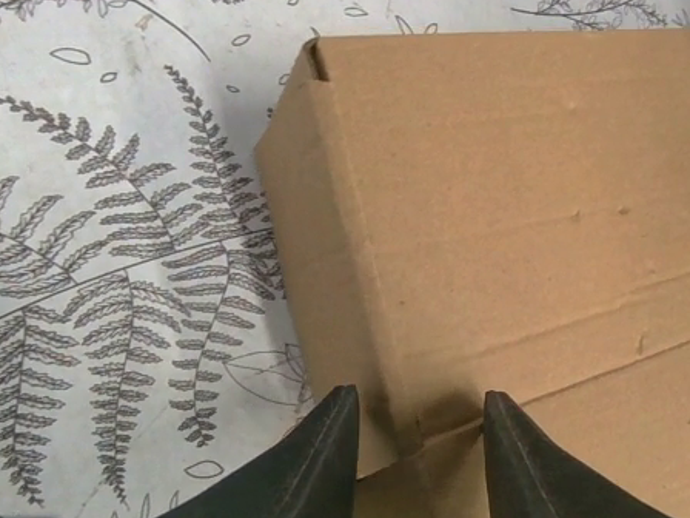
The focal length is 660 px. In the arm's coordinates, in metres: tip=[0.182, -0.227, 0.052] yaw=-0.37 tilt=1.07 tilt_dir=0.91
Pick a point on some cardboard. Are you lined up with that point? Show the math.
Cardboard: pixel (547, 190)
Where the gripper would land, going straight down: (425, 403)
Offset right in the image ≈ 0.032 m
Offset up in the image ≈ 0.053 m
Image right, in the arm's axes = (cos(yaw), sin(yaw)) = (cos(-0.37), sin(-0.37)) = (0.932, -0.362)
Image up, in the arm's axes = (-sin(yaw), cos(yaw)) = (0.362, 0.932)
Move = offset right × image right + offset up × image up = 0.032 × (0.932, -0.362) + 0.053 × (0.362, 0.932) = (0.049, 0.038) m
New position = tip + move = (0.182, -0.227) + (0.049, 0.038) = (0.231, -0.189) m
Length of the move = √(0.049² + 0.038²) = 0.062 m
Lined up (within 0.02 m)? 0.062 ≥ 0.02, so no
